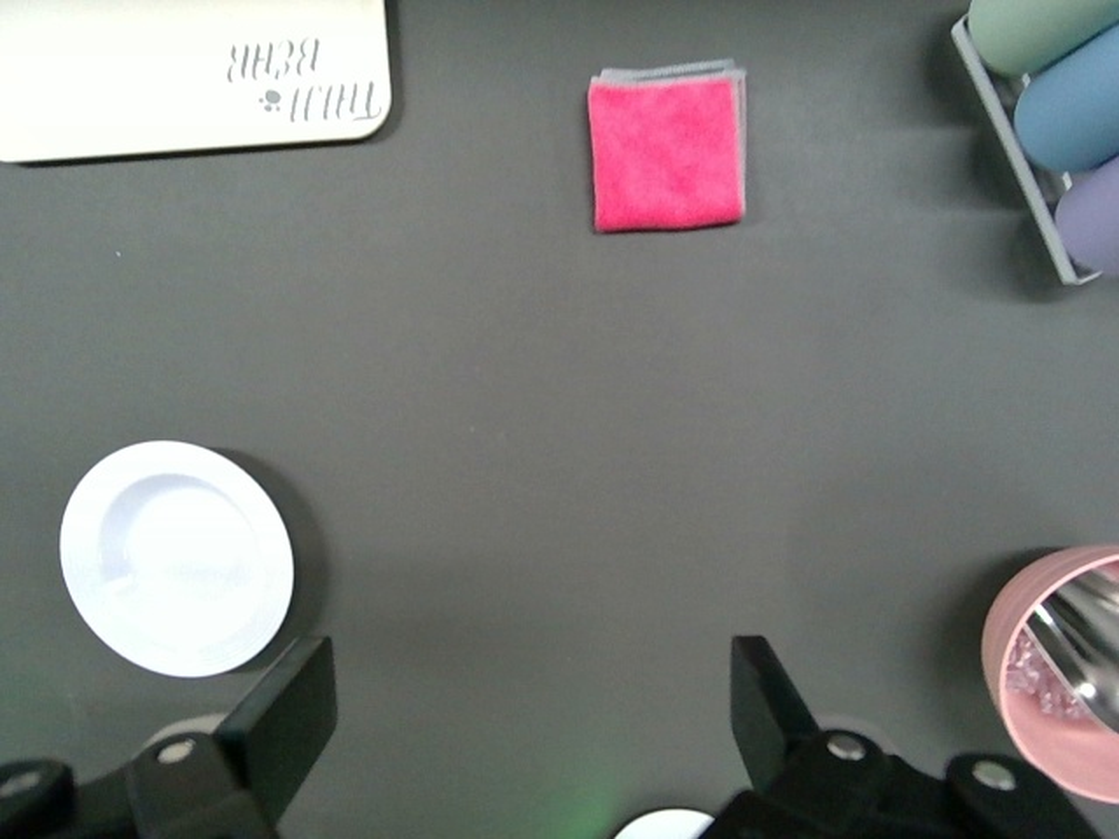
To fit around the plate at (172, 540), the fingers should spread 22 cm.
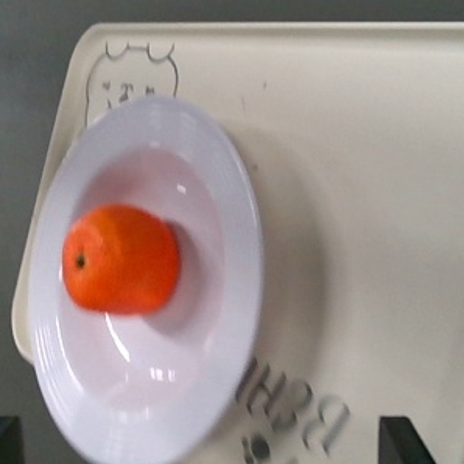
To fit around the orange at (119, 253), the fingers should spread 7 cm.
